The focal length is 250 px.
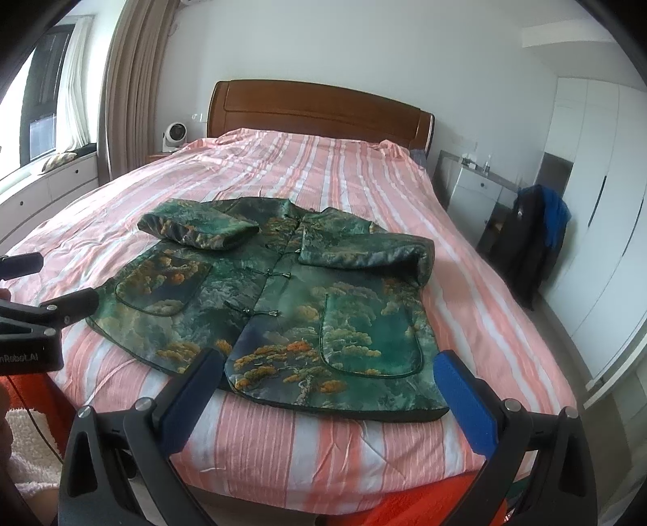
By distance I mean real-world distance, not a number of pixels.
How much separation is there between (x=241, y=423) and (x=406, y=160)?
5.912 ft

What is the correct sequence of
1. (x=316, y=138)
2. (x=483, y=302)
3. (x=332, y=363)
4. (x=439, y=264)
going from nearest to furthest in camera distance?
1. (x=332, y=363)
2. (x=483, y=302)
3. (x=439, y=264)
4. (x=316, y=138)

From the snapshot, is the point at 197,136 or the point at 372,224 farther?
the point at 197,136

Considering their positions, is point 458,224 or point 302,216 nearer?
point 302,216

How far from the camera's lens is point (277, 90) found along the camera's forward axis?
1449 millimetres

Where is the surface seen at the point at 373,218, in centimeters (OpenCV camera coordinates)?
(15.3, -19.3, 76.1)

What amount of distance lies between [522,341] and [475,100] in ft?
6.974

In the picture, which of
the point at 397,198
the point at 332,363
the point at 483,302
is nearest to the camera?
the point at 332,363

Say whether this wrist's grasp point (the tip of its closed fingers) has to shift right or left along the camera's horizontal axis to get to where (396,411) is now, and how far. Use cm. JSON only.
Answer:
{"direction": "right", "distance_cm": 7.2}

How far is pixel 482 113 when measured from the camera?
146.9 cm

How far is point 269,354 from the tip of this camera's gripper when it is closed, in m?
0.154

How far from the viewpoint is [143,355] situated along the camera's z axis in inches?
8.90

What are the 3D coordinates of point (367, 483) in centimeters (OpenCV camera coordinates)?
(4.3, 20.4, 18.5)

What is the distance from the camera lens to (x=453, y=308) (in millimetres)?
449

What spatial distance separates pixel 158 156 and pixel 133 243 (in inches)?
69.96

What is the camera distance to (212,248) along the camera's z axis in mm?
406

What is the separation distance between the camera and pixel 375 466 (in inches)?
7.82

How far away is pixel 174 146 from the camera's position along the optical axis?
160.4cm

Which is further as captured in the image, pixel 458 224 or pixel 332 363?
pixel 458 224

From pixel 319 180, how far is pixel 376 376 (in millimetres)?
944

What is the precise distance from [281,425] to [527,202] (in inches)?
70.03

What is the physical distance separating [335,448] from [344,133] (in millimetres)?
1865

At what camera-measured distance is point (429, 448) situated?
0.214 m

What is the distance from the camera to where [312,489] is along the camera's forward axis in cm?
17.7

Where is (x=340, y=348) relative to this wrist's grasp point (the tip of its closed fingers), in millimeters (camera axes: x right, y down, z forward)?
(17, 43, 152)

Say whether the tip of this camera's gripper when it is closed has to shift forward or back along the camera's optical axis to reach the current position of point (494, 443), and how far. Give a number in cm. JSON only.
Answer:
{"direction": "back", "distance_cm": 7.5}

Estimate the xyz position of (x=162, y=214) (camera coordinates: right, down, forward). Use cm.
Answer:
(-33.3, -13.5, 42.0)
